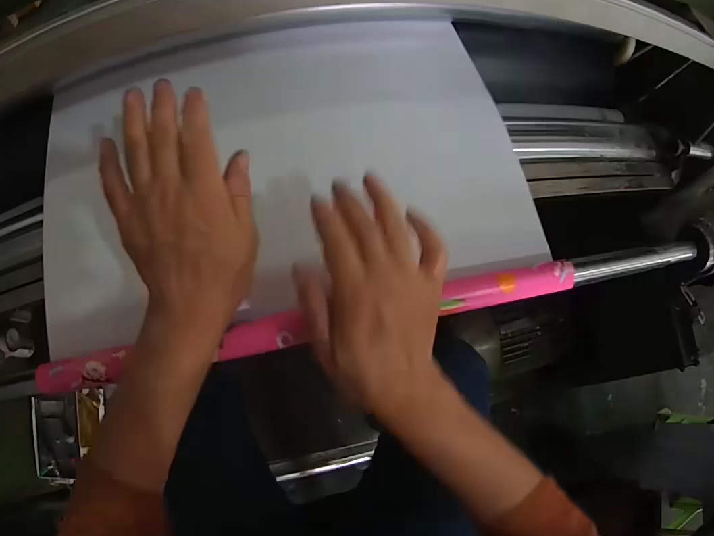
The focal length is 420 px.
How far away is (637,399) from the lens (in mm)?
1172

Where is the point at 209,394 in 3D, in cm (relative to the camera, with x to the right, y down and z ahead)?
(-15.9, 13.4, 41.1)

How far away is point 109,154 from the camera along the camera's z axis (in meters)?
0.22

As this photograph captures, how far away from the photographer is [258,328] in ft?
0.94

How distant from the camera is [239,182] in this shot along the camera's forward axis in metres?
0.24

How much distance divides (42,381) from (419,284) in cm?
30.2

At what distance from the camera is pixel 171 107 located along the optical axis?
0.739 feet

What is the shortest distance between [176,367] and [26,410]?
2.582 feet

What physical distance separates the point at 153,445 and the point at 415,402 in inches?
6.79

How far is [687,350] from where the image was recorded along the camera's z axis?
1.658 feet

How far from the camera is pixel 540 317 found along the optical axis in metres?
0.81

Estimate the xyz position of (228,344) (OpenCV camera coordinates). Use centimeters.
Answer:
(-9.2, 5.4, 28.3)

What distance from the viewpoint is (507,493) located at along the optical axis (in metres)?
0.26

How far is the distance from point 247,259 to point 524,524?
276 mm

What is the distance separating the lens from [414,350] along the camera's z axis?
0.836 ft

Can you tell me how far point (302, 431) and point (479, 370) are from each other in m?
0.55

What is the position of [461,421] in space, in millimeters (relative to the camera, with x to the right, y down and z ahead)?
(75, 104, 268)
